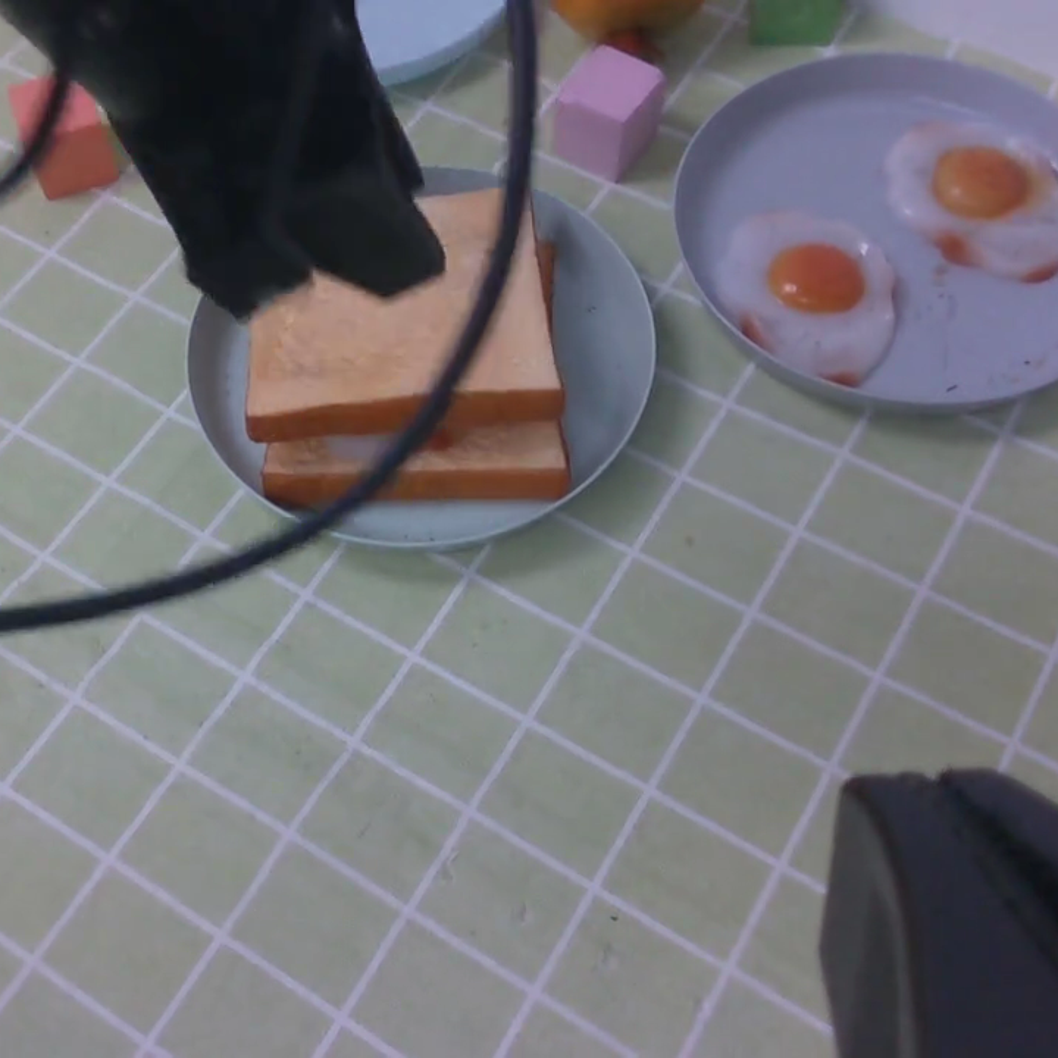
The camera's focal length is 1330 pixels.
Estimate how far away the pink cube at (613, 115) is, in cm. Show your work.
Physical span ≈ 4.9 cm
Edge pixels: (557, 89), (656, 135)
Apparent span = √((656 - 557)² + (135 - 89)²) = 109 px
Distance = focal length · physical span / apparent span = 1330 · 4.9 / 109 = 59.8 cm
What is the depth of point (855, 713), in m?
0.463
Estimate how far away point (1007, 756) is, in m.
0.453
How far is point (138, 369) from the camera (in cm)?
55.0
